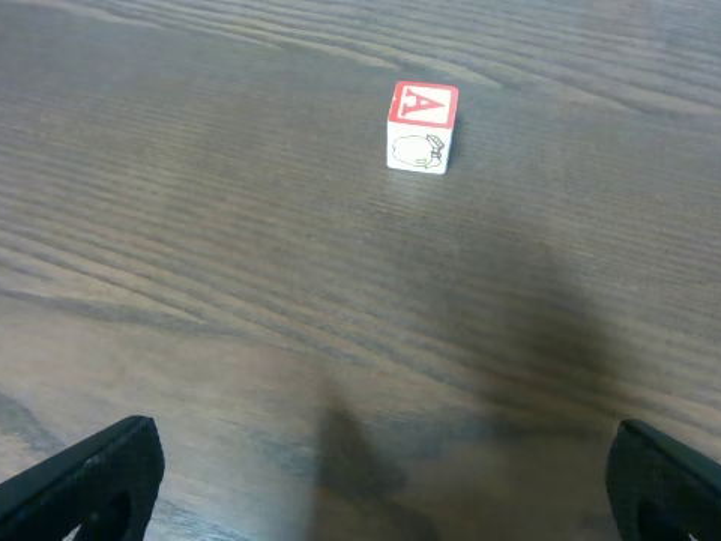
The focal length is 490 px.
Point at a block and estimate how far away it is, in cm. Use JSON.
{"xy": [422, 117], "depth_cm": 22.4}
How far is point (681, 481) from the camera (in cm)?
7.3
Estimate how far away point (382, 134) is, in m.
0.26
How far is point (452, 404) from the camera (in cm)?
18.7
